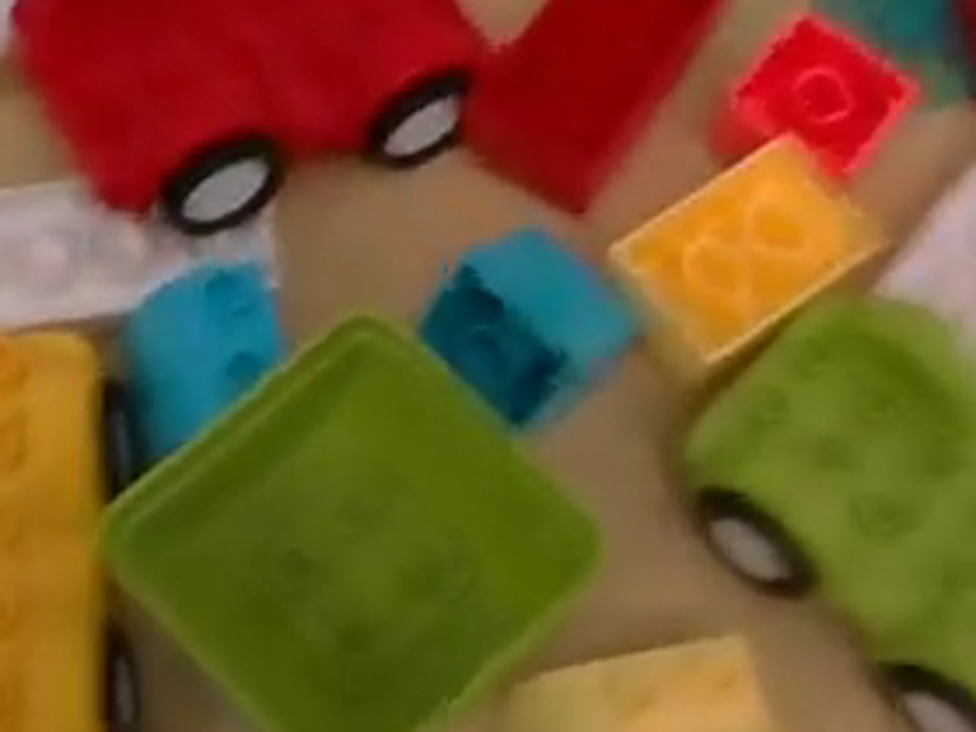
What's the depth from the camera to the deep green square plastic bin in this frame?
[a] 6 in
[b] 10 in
b
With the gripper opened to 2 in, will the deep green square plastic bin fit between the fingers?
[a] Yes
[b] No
b
